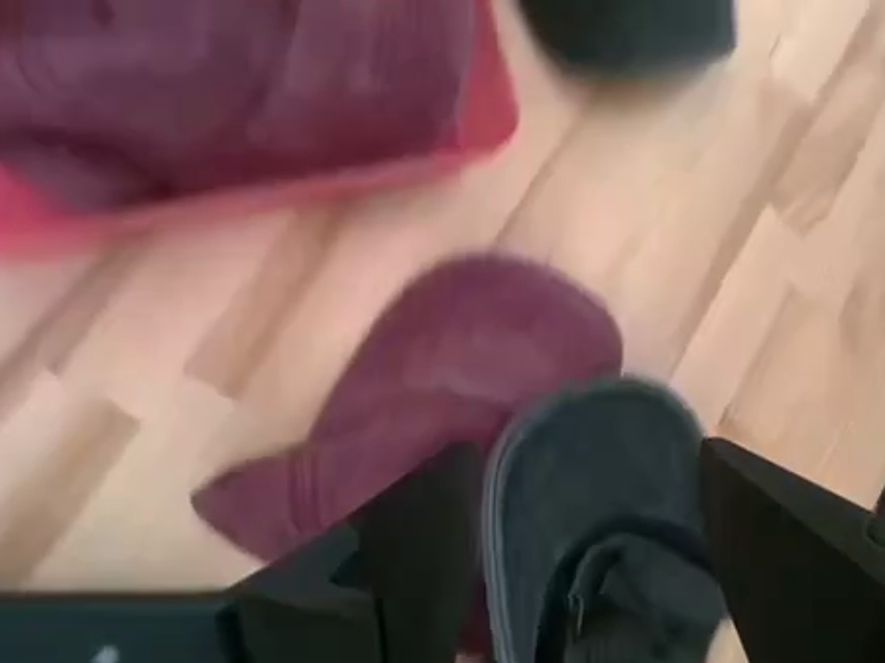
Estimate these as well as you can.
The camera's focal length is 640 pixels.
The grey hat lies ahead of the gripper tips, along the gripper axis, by 7.3 inches.
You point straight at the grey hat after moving 1.1 inches right and 7.3 inches down.
